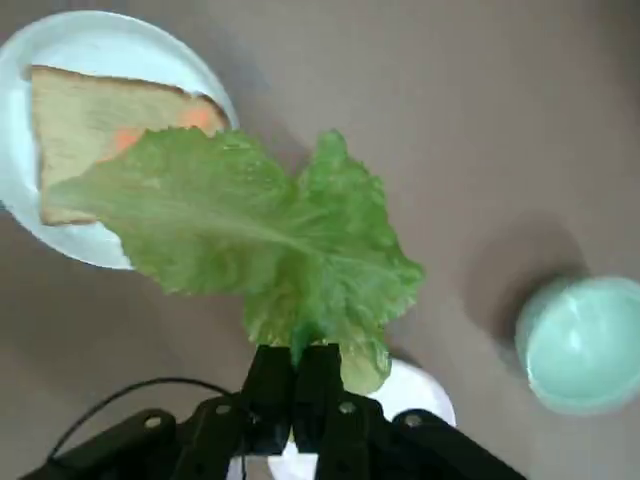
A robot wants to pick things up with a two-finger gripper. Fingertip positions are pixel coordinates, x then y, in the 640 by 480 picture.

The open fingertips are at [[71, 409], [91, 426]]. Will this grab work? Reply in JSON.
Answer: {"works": true}

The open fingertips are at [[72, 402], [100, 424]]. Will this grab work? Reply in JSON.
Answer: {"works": true}

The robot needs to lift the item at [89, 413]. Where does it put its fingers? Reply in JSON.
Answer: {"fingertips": [[76, 403], [98, 422]]}

